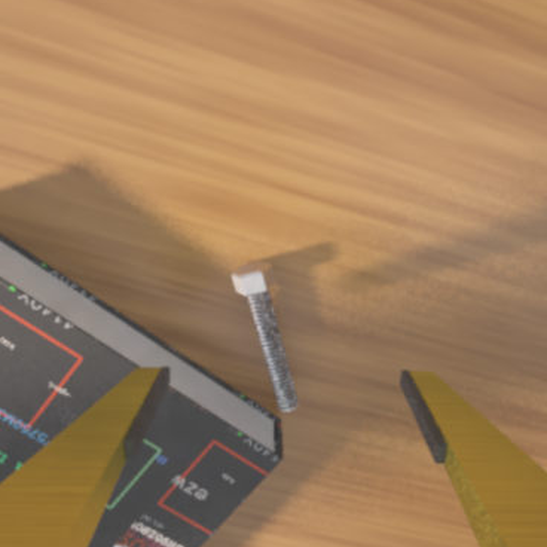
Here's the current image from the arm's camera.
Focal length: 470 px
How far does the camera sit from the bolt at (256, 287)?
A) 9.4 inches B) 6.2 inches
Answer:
B
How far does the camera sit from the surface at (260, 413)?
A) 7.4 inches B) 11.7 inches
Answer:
A
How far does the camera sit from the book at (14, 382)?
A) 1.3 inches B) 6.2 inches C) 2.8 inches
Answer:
B
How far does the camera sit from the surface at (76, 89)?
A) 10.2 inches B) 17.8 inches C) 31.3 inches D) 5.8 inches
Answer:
D
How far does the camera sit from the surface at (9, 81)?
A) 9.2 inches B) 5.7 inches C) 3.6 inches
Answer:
B
